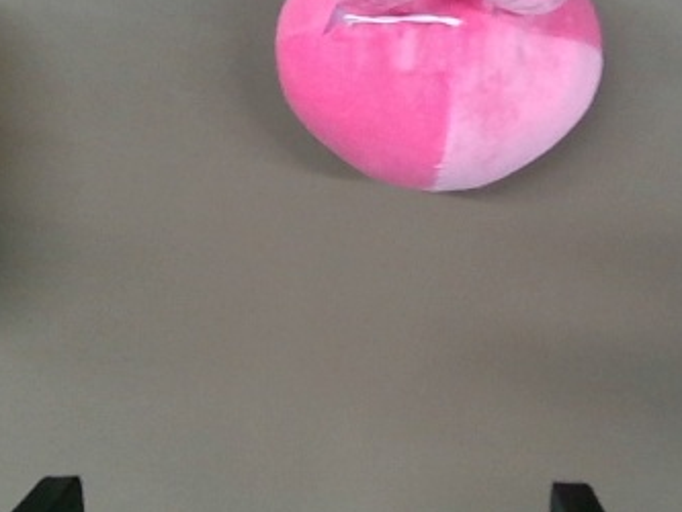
How far are point column 72, row 25 and point column 590, row 218 from each other in cm?
=> 38.2 centimetres
How far from point column 144, row 205 is point column 492, row 82 in cm?
=> 28.6 centimetres
i need the depth for point column 478, row 58
I need it in cm.
=> 39.6 centimetres
distance from camera to point column 492, row 82 in cm?
=> 40.5 centimetres
